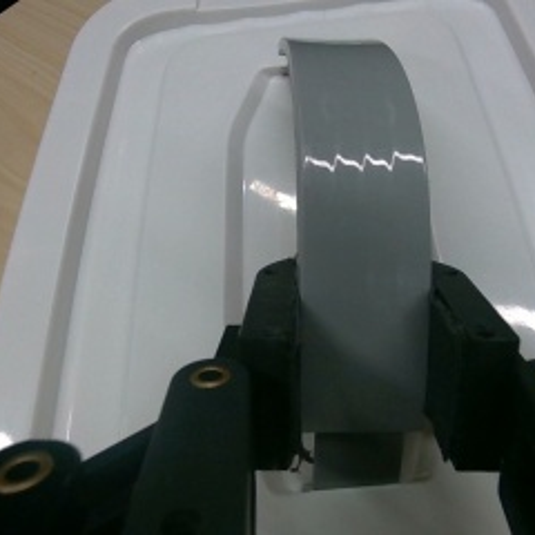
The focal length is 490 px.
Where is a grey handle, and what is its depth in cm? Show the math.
Position in the image: (357, 201)
Edge pixels: (297, 237), (430, 232)
Size in the image = √((430 − 297)² + (237 − 232)²) = 133 px
Actual size ≈ 2.5 cm
Distance = focal length × actual size ÷ size in the image = 490 × 2.5 ÷ 133 = 9.2 cm
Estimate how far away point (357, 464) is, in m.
0.10
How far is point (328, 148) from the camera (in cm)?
9.1
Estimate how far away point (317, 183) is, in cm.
9.0
